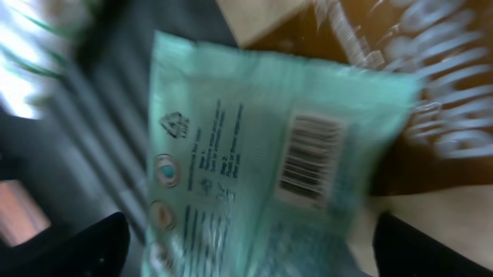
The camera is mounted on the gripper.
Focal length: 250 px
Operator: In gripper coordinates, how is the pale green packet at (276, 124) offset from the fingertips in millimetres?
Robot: 11 right, 40 up, 7 forward
